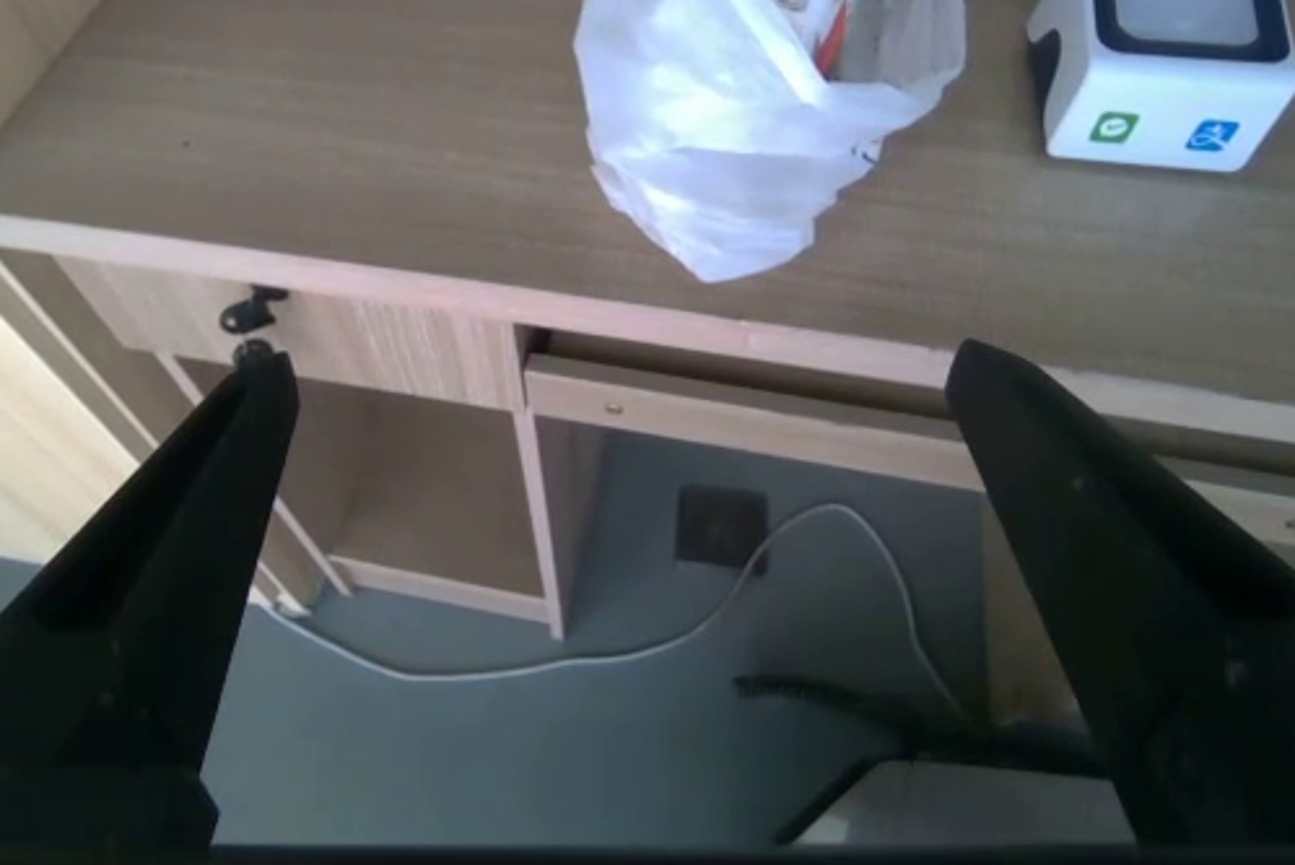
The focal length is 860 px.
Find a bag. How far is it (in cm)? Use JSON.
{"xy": [751, 87], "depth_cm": 31.7}
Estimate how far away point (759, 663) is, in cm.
100.6
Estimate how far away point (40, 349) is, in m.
0.56
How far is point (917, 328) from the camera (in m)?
0.39
